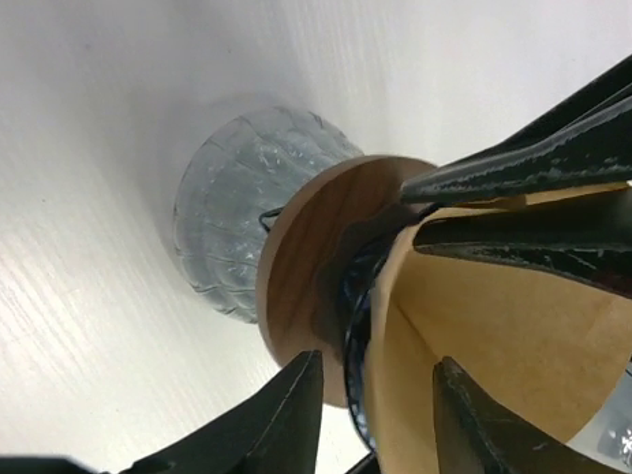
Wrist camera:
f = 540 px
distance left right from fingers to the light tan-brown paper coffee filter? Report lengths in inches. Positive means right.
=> 2.4
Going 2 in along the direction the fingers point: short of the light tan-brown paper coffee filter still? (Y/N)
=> N
